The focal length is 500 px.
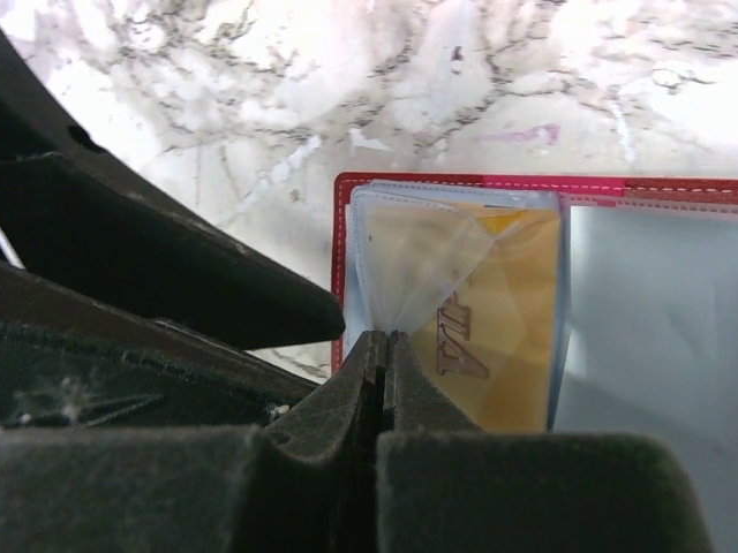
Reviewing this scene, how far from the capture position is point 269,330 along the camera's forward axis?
0.14 meters

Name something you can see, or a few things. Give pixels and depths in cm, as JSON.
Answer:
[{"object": "gold credit card", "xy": [510, 305], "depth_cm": 14.1}]

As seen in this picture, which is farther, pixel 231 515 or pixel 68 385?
pixel 68 385

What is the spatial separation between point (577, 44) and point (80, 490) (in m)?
0.14

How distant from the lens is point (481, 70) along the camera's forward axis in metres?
0.15

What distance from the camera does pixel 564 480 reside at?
31 millimetres

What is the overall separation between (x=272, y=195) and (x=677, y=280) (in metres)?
0.15

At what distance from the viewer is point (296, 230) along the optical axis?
0.21 metres

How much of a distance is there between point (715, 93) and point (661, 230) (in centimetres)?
3.4

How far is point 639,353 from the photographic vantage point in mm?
124

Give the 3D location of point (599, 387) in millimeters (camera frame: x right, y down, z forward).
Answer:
(63, 30, 132)

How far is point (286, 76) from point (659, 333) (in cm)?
16.0

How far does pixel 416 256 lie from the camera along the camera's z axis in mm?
143

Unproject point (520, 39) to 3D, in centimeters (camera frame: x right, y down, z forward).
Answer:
(4.3, -6.8, 14.0)

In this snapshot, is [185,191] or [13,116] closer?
[13,116]

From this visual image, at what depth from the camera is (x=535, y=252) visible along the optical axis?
0.14 m

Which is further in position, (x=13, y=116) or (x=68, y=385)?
(x=13, y=116)

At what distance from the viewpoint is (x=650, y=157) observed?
0.405 feet
